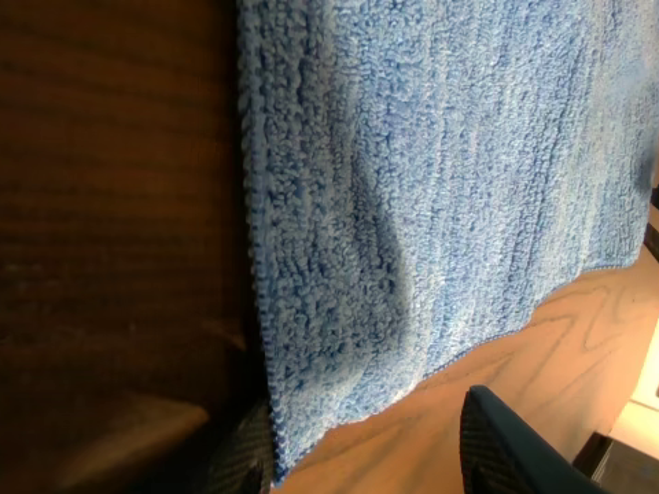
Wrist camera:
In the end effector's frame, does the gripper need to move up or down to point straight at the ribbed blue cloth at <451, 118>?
For pointing at the ribbed blue cloth at <451, 118>, the required vertical shift in gripper coordinates is up.

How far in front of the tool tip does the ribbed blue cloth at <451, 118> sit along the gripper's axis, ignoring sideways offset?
The ribbed blue cloth at <451, 118> is 41 mm ahead.

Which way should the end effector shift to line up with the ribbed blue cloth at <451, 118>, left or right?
The answer is right.

